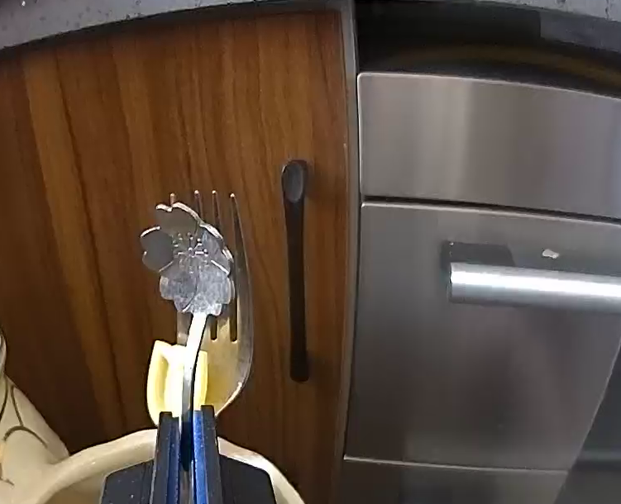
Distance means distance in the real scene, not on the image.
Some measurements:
Say how far the point at (2, 358) is from the point at (383, 332). 25.8 cm.
Please estimate how far the point at (28, 14) lies from the point at (525, 378). 40.8 cm.
Relative to the camera, is the point at (15, 368) nearer than the point at (383, 332)? Yes or no? No.
How far does the camera sit from the point at (28, 14)? 25.3 cm.
Identify the one closer to the camera: the point at (2, 358) or the point at (374, 437). The point at (2, 358).
How far does the point at (525, 378) lie from the point of view of this shot? 33.8 cm.
distance from the point at (374, 437) to the point at (15, 368)? 33.3 cm.
